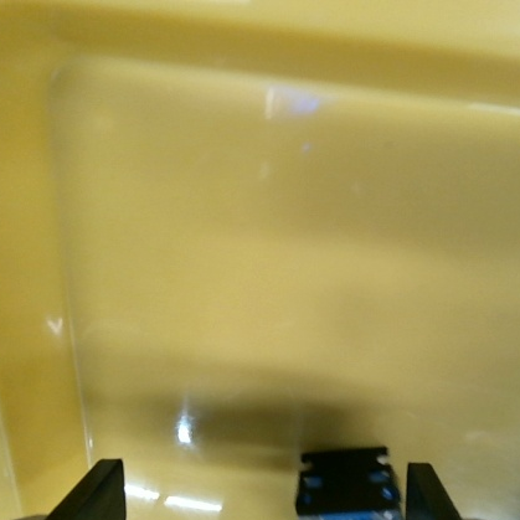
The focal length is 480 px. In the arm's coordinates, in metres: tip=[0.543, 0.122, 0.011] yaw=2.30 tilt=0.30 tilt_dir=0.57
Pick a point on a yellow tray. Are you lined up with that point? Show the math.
Yellow tray: pixel (273, 247)
Spot straight below the gripper: (274, 445)
Gap right in the picture ≈ 0.003 m
Gap up in the picture ≈ 0.077 m
Picture right, in the arm's axes = (cos(yaw), sin(yaw)) = (cos(2.30), sin(2.30)) = (-0.666, 0.746)
Picture up, in the arm's axes = (-sin(yaw), cos(yaw)) = (-0.746, -0.666)
Move = gap right × picture right + gap up × picture up = 0.003 × (-0.666, 0.746) + 0.077 × (-0.746, -0.666) = (-0.059, -0.049) m
New position = tip + move = (0.543, 0.122) + (-0.059, -0.049) = (0.484, 0.073) m
Distance to move = √((-0.059)² + (-0.049)²) = 0.077 m
Lined up (within 0.02 m)? 0.077 ≥ 0.02, so no
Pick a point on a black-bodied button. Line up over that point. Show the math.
Black-bodied button: pixel (348, 509)
Spot straight below the gripper: (274, 445)
Gap right in the picture ≈ 0.026 m
Gap up in the picture ≈ -0.002 m
Picture right, in the arm's axes = (cos(yaw), sin(yaw)) = (cos(2.30), sin(2.30)) = (-0.666, 0.746)
Picture up, in the arm's axes = (-sin(yaw), cos(yaw)) = (-0.746, -0.666)
Move = gap right × picture right + gap up × picture up = 0.026 × (-0.666, 0.746) + (-0.002) × (-0.746, -0.666) = (-0.016, 0.021) m
New position = tip + move = (0.543, 0.122) + (-0.016, 0.021) = (0.527, 0.143) m
Distance to move = √((-0.016)² + 0.021²) = 0.026 m
Lined up already (within 0.02 m)? 0.026 ≥ 0.02, so no
